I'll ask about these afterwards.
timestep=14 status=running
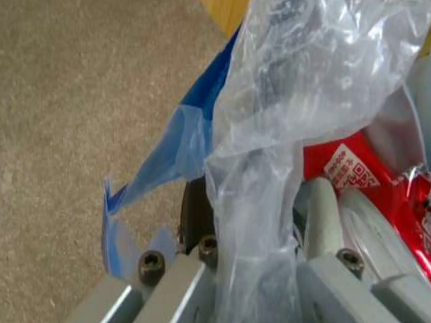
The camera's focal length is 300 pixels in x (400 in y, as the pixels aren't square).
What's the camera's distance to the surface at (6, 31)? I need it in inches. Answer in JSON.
{"result_in": 19.2}
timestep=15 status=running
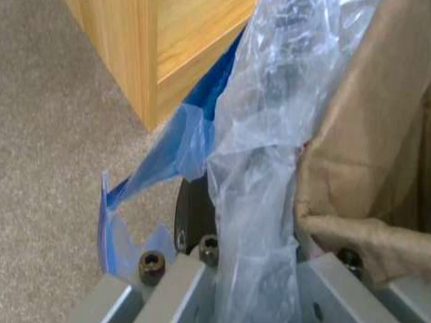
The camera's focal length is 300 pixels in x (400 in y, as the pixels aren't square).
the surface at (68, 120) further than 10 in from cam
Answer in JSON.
{"result": true}
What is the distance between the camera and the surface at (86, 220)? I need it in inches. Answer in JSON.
{"result_in": 17.3}
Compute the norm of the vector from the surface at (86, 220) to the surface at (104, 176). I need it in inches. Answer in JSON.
{"result_in": 2.3}
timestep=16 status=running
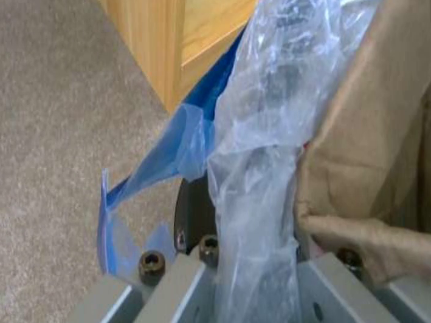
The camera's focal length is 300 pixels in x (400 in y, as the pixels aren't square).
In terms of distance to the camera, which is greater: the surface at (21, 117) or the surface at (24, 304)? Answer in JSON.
{"result": "surface at (21, 117)"}
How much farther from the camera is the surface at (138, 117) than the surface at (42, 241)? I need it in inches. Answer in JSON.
{"result_in": 3.8}
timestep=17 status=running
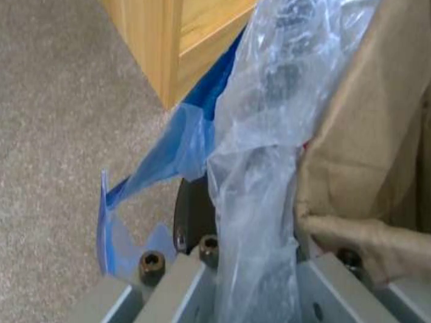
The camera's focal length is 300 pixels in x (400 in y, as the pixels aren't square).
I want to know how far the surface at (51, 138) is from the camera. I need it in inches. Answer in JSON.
{"result_in": 17.0}
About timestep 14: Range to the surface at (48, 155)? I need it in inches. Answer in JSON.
{"result_in": 17.1}
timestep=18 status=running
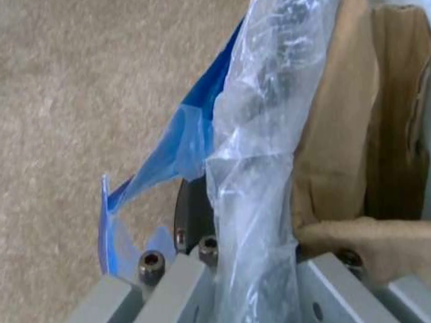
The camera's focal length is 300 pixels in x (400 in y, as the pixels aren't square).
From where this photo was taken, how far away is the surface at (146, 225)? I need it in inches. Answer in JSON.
{"result_in": 14.6}
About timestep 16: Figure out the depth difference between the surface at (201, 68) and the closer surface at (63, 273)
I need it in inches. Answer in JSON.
{"result_in": 3.1}
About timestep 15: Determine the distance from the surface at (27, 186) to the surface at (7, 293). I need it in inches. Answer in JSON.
{"result_in": 4.8}
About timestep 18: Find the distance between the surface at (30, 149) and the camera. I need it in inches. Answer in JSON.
{"result_in": 15.0}
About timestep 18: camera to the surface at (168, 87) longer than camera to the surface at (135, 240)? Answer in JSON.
{"result": true}
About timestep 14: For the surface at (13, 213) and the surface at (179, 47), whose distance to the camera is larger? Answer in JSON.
{"result": "surface at (179, 47)"}
